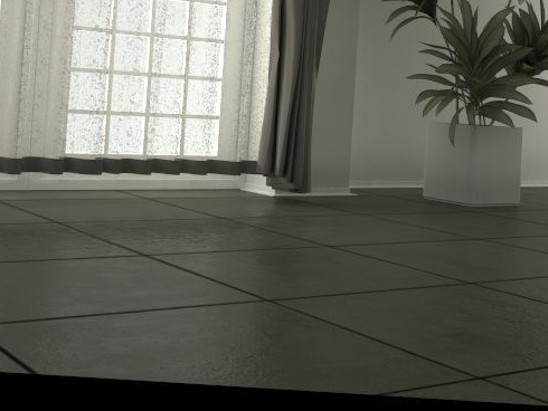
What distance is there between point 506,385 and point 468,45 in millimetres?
2874

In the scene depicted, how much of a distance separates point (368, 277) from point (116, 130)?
64.6 inches

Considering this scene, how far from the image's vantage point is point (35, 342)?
66.4 inches

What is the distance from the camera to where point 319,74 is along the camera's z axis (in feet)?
14.3

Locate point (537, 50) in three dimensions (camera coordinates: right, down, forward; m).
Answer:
(1.19, -0.69, 4.35)

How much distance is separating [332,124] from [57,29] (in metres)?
1.35

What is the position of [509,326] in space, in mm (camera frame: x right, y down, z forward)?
(467, 239, 1979)

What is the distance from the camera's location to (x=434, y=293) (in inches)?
89.9

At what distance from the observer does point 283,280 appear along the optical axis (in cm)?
234

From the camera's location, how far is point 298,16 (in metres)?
3.86

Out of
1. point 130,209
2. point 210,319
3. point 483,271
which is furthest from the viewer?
point 130,209

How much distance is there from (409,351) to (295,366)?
0.24 meters

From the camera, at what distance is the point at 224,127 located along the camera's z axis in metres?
4.05

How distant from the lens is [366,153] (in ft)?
16.2

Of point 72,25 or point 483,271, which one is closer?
point 483,271

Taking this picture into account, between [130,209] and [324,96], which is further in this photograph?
[324,96]

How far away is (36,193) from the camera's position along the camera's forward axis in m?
3.87

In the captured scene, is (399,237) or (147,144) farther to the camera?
(147,144)

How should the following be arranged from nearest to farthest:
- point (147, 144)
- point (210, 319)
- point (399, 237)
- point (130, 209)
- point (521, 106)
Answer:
point (210, 319) < point (399, 237) < point (130, 209) < point (147, 144) < point (521, 106)

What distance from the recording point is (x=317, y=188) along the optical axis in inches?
174

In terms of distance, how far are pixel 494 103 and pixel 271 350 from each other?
9.33 feet

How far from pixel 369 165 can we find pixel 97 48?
176 cm

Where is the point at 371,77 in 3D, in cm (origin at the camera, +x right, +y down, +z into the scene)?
(49, -64, 489)
